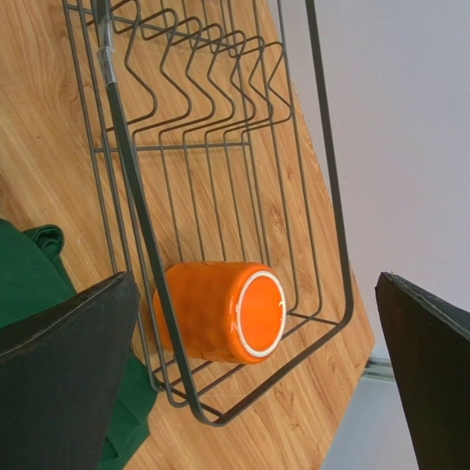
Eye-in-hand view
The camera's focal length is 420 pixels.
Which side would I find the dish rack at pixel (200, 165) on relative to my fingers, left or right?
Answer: left
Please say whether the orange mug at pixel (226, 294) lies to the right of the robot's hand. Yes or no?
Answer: no
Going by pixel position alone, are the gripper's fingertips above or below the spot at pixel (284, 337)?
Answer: above
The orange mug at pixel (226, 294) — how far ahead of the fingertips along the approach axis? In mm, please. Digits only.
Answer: 86
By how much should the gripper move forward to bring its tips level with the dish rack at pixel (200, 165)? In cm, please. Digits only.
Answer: 26.2
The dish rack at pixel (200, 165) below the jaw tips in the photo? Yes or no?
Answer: no
